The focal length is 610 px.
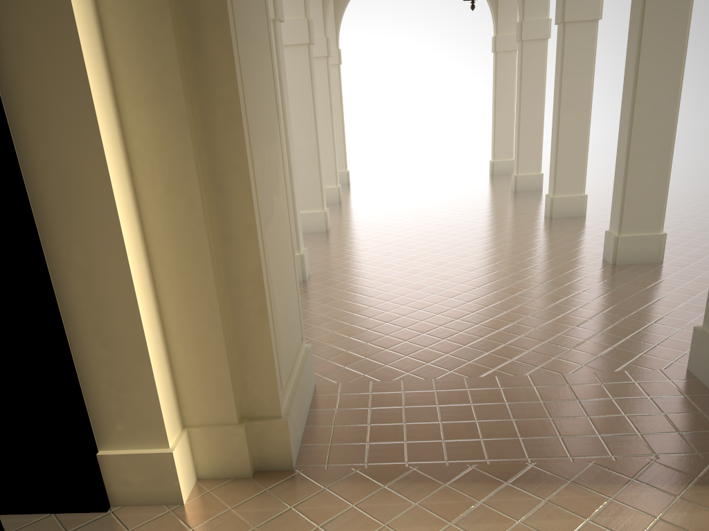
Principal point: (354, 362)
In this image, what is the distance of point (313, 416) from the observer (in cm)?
531

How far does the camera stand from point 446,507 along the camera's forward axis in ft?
13.2

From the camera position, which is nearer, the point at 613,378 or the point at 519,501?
the point at 519,501

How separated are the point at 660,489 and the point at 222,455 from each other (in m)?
3.03

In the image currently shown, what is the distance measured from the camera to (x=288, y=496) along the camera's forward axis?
424 centimetres

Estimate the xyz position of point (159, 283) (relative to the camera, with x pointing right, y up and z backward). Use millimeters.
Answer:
(-1274, 517, -3963)

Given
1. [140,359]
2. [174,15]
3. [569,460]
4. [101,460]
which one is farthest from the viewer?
[569,460]

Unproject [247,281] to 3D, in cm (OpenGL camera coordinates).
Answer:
(-71, 54, -403)

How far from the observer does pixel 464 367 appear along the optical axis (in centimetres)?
603

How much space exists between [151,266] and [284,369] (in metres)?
1.23

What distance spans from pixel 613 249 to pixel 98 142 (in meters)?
7.72

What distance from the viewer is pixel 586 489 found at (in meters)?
4.08

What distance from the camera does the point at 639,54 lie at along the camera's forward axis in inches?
314

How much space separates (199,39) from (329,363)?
350 cm

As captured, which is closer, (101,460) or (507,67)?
(101,460)

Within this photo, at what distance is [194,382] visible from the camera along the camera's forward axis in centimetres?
425

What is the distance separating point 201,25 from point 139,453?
2673mm

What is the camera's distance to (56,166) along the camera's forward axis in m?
3.40

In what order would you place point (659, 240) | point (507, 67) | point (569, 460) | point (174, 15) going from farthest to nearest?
1. point (507, 67)
2. point (659, 240)
3. point (569, 460)
4. point (174, 15)

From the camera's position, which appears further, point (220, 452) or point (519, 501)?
point (220, 452)

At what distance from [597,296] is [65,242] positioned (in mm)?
6358

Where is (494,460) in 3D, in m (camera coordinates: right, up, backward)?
(1.03, -0.73, -4.49)

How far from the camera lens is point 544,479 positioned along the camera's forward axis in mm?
4222
